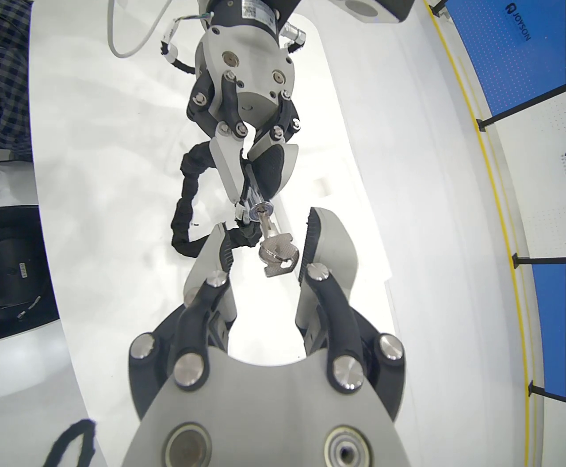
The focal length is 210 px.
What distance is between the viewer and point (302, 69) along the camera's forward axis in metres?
0.49

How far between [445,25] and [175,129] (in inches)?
136.74

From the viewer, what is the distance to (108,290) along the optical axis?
0.31 m

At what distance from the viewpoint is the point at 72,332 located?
0.28 metres

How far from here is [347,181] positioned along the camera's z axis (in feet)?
1.51

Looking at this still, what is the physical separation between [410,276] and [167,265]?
5.031 feet

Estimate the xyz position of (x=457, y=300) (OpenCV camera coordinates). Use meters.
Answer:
(1.420, 0.577, 1.534)

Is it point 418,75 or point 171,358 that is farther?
point 418,75

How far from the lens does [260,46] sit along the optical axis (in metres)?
0.16

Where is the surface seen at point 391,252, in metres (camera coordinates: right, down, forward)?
(0.760, 0.172, 1.345)

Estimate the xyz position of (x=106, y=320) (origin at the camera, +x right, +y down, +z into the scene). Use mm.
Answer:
(-248, 140, 302)

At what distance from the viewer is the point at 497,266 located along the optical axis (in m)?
1.82

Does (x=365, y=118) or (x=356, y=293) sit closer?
(x=356, y=293)

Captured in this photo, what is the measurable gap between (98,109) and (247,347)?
18.68 inches

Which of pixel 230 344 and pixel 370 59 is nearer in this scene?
pixel 230 344

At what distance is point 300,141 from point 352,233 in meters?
0.23

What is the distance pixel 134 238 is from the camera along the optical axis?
1.076 feet

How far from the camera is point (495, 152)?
206.6 centimetres

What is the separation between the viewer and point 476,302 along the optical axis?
1.63 meters

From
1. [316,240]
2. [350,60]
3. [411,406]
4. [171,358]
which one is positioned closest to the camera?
[171,358]

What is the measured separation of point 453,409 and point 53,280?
7.776ft

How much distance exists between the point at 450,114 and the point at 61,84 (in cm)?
264.2

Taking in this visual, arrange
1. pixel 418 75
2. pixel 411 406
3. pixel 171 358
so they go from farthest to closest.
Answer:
pixel 418 75 > pixel 411 406 > pixel 171 358
